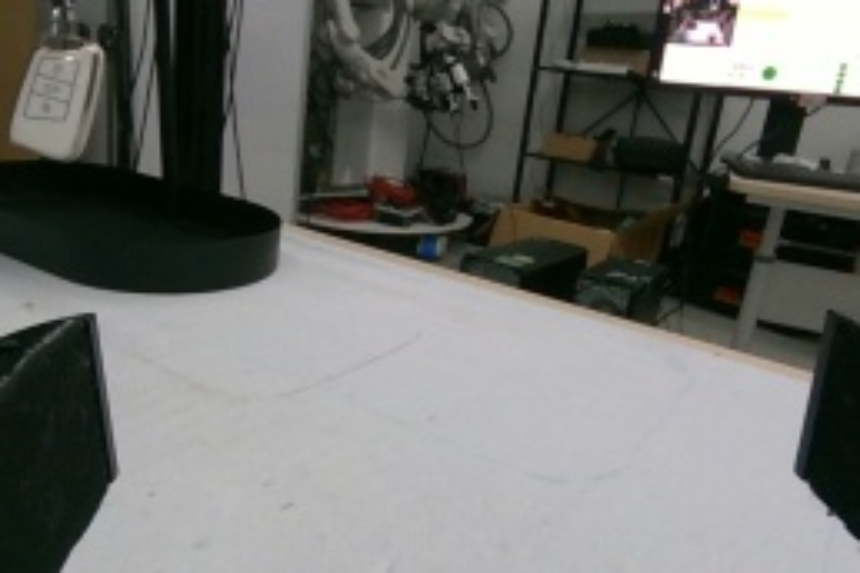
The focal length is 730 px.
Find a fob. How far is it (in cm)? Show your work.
Pixel: (55, 108)
Edges: (42, 155), (76, 43)
Apparent size = √((76 − 42)² + (155 − 43)²) = 117 px
True size ≈ 6.2 cm
Depth = focal length × true size / apparent size = 730 × 6.2 / 117 = 38.7 cm
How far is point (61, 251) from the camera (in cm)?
42.5
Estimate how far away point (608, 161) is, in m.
3.034
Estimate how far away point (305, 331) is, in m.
0.389
